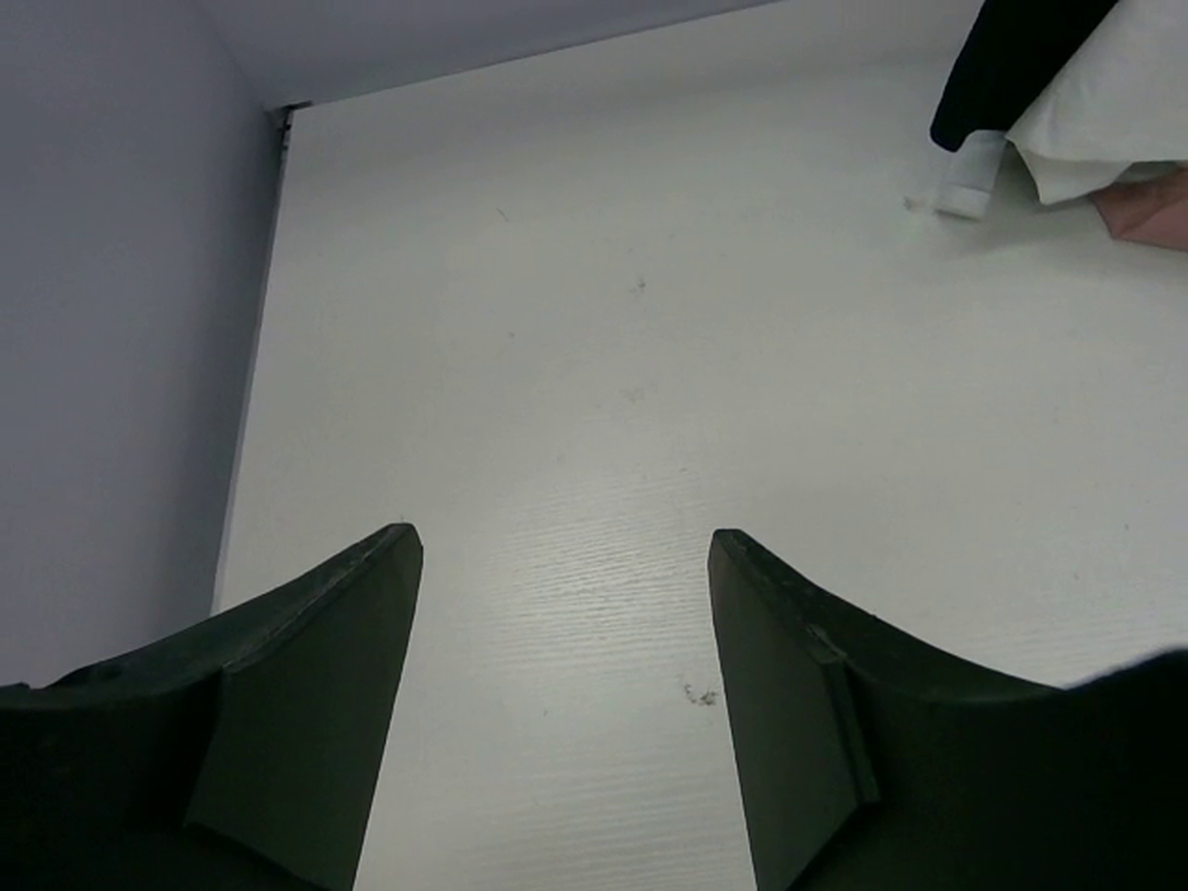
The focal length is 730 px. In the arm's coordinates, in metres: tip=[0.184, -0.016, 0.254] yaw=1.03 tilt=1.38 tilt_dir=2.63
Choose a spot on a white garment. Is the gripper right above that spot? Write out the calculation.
White garment: pixel (1110, 112)
Spot straight below the gripper: (664, 721)
Error right in the picture ≈ 0.257 m
Error up in the picture ≈ 0.284 m
Picture right, in the arm's axes = (cos(yaw), sin(yaw)) = (cos(1.03), sin(1.03)) = (0.515, 0.857)
Picture up, in the arm's axes = (-sin(yaw), cos(yaw)) = (-0.857, 0.515)
Move = error right × picture right + error up × picture up = 0.257 × (0.515, 0.857) + 0.284 × (-0.857, 0.515) = (-0.111, 0.367) m
Target = tip + move = (0.184, -0.016) + (-0.111, 0.367) = (0.073, 0.351) m
Distance to move = √((-0.111)² + 0.367²) = 0.383 m
Lined up (within 0.02 m)? 0.383 ≥ 0.02, so no
